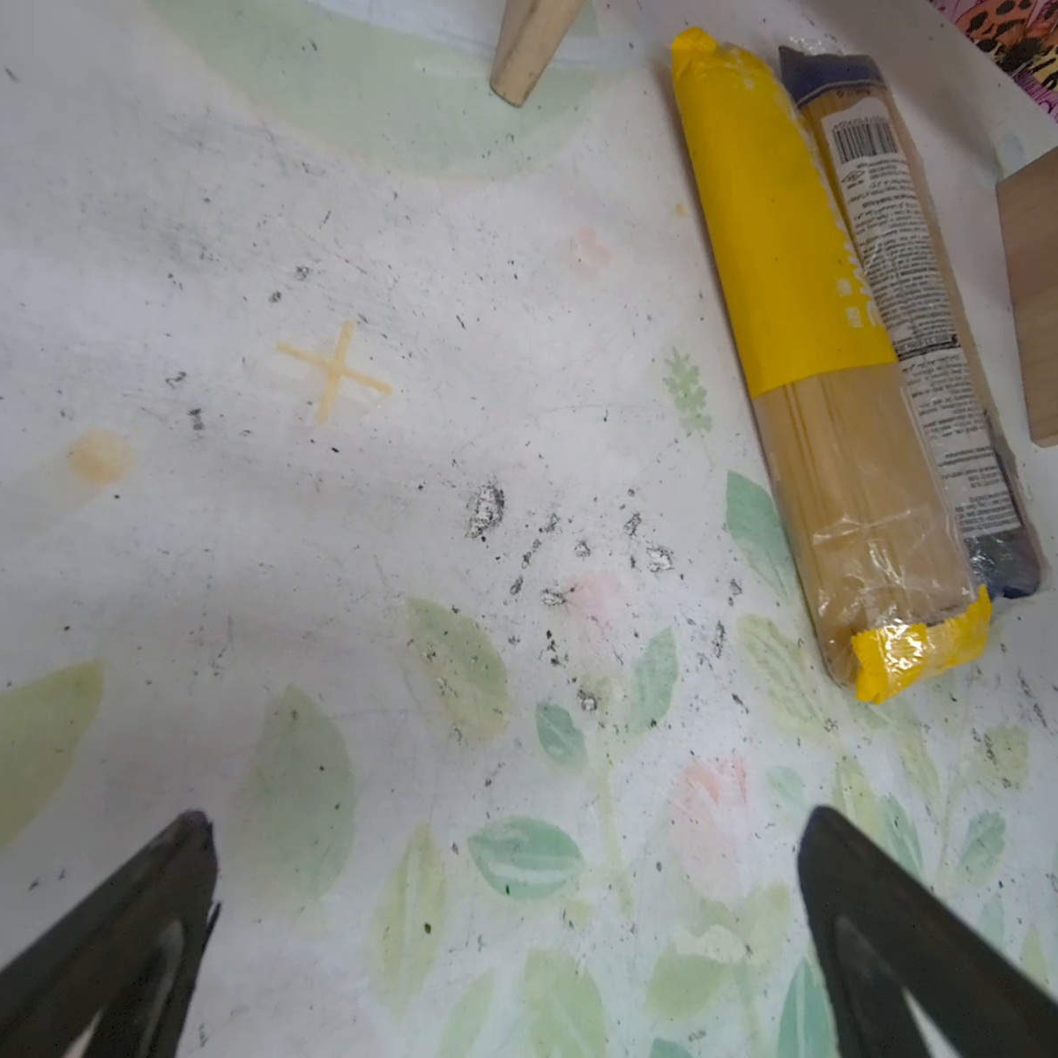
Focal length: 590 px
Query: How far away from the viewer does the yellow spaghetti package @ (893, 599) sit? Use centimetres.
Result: 22.5
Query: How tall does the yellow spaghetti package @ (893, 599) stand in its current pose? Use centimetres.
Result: 3.5
